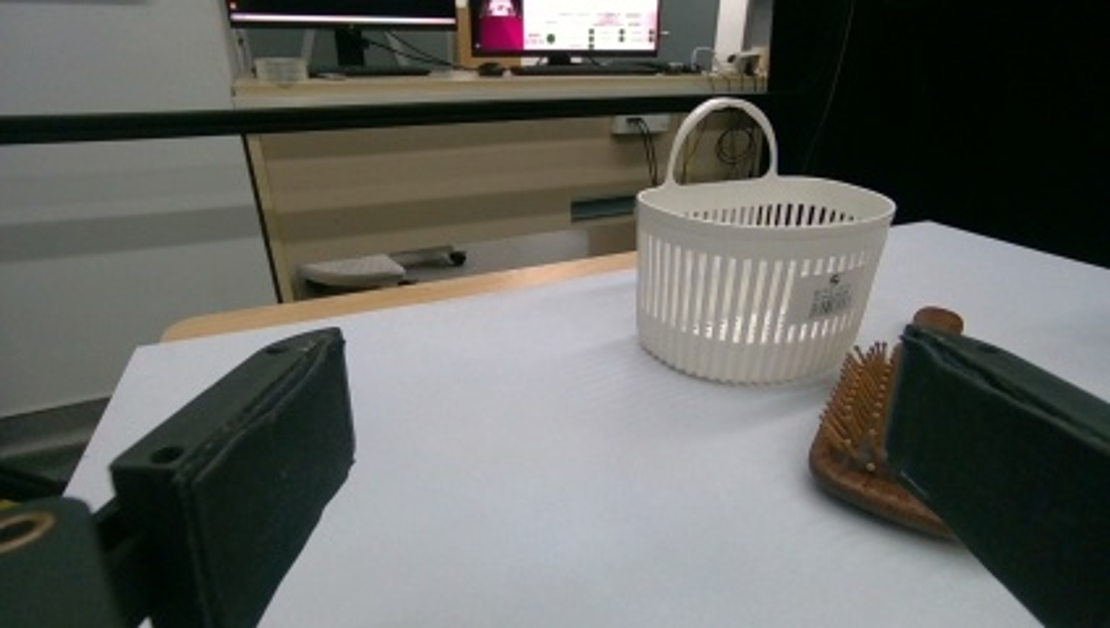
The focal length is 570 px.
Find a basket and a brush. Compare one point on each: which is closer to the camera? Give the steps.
Basket: pixel (760, 278), depth ~ 30.8 cm
Brush: pixel (867, 433), depth ~ 24.9 cm
Comparison: 24.9 < 30.8
Closer to the camera: brush
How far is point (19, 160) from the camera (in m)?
1.091
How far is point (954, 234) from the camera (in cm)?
63.5
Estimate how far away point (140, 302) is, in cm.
126.4
